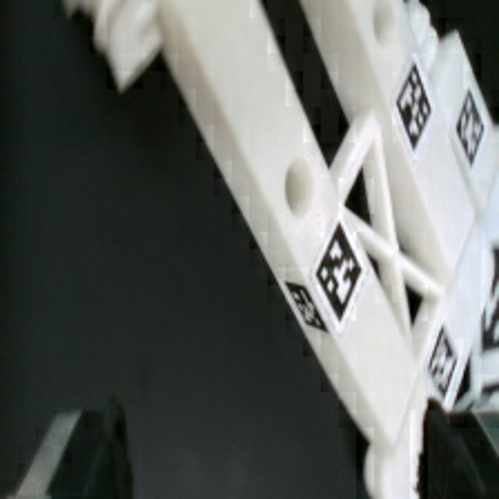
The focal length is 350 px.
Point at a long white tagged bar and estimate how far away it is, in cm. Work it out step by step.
Position in the image: (422, 137)
Opposite edges: (256, 238), (482, 98)
Span in the image = √((482 - 256)² + (238 - 98)²) = 266 px
Physical span ≈ 15.1 cm
Depth = focal length × physical span / span in the image = 350 × 15.1 / 266 = 19.9 cm
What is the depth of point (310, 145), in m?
0.163
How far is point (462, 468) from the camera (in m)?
0.069
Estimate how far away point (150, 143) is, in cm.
16.2
